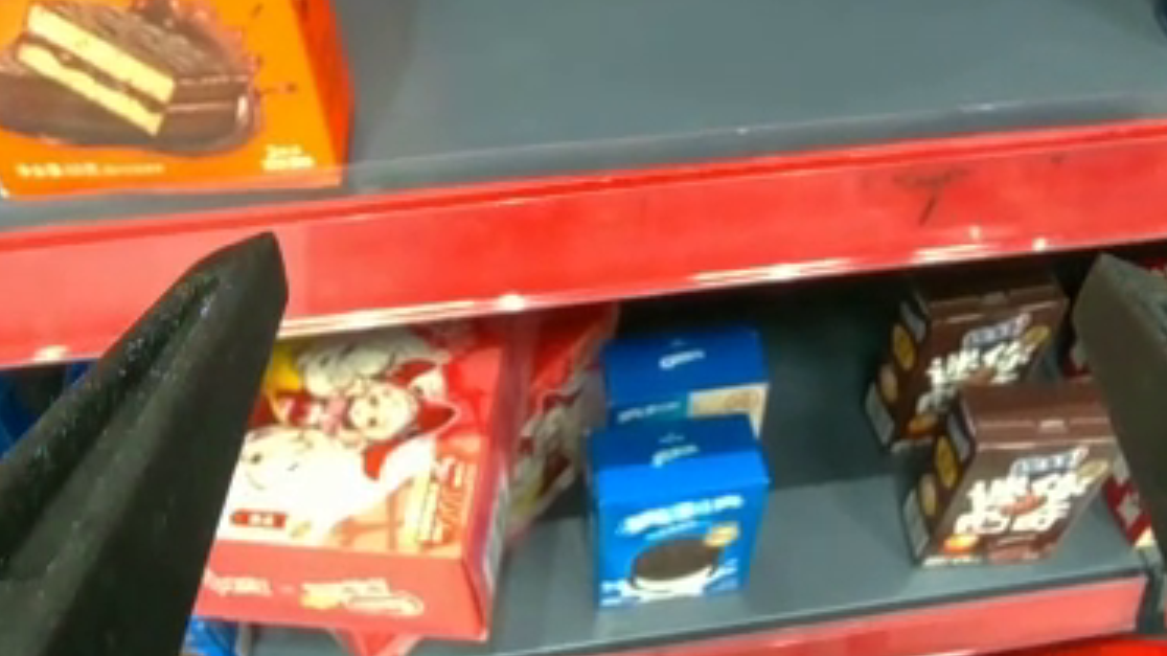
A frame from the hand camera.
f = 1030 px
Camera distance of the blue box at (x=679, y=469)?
57.2 centimeters
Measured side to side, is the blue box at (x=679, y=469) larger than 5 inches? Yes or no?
no
